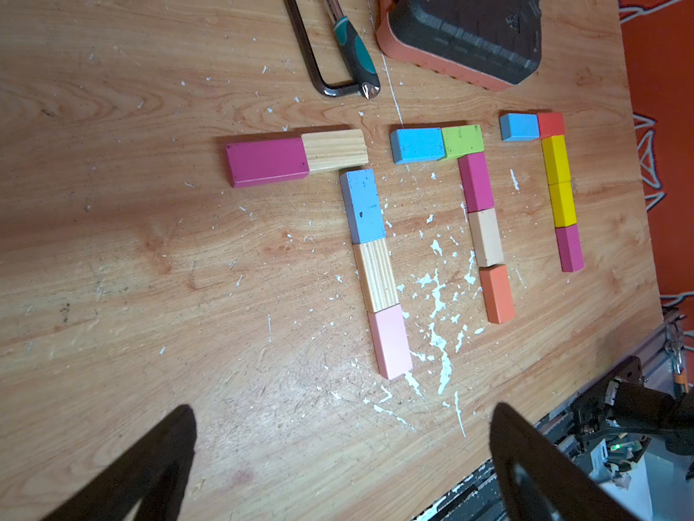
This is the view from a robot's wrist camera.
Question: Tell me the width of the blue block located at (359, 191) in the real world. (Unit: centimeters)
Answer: 3.1 cm

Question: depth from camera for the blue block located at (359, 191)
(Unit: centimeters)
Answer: 26.1 cm

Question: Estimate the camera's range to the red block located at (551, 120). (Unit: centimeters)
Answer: 40.7 cm

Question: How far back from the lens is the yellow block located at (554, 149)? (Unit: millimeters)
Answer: 402 mm

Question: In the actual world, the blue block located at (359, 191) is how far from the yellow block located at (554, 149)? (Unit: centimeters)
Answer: 32.1 cm

